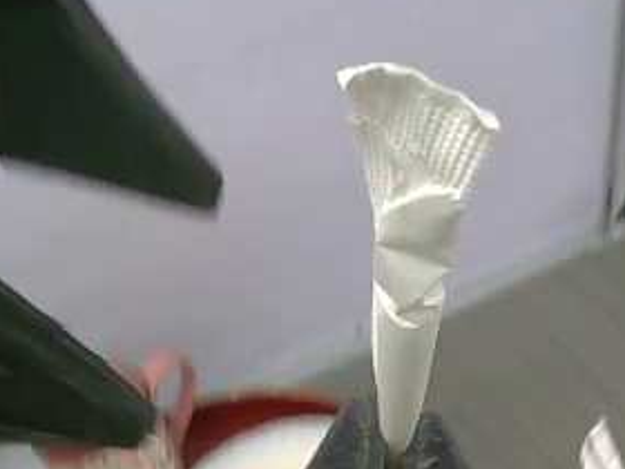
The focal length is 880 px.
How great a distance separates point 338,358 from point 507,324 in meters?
0.16

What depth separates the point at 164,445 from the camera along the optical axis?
2.095 ft

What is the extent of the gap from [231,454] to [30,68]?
459mm

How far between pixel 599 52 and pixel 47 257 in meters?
0.52

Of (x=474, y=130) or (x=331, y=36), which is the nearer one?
(x=474, y=130)

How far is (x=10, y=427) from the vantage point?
202 millimetres

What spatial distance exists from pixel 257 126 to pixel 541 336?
1.011 feet

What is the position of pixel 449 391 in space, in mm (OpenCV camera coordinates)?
(118, 135, 734)

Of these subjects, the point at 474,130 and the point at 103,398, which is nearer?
the point at 474,130

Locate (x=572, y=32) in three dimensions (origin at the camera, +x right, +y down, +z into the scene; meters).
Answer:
(0.236, -0.183, 0.793)

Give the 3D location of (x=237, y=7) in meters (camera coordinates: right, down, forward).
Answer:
(-0.052, -0.161, 0.659)

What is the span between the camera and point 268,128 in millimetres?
719

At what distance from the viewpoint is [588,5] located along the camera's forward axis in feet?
2.58

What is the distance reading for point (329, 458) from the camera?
11.4 cm

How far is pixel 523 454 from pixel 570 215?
1.098 ft

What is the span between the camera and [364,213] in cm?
80.4

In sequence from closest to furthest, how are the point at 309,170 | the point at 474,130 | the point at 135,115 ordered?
the point at 474,130 → the point at 135,115 → the point at 309,170

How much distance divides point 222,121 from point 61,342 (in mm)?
518

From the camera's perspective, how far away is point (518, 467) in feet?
2.17

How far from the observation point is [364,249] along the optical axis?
2.710 ft

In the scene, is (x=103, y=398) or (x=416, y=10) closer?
(x=103, y=398)

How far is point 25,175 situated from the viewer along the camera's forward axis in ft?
2.16

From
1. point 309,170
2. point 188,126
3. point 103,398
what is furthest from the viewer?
point 309,170
